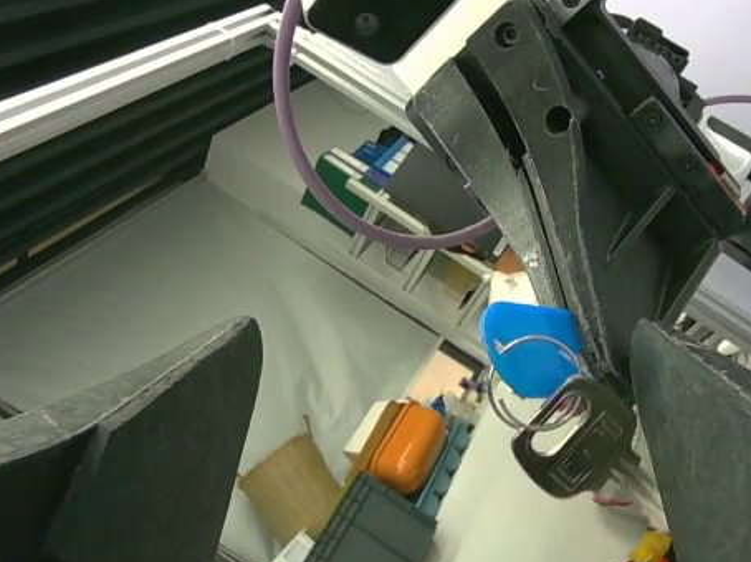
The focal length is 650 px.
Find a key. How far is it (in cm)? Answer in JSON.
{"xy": [596, 457], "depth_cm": 13.2}
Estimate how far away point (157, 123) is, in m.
3.226
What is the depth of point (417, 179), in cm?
101.2
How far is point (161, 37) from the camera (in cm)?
275.7
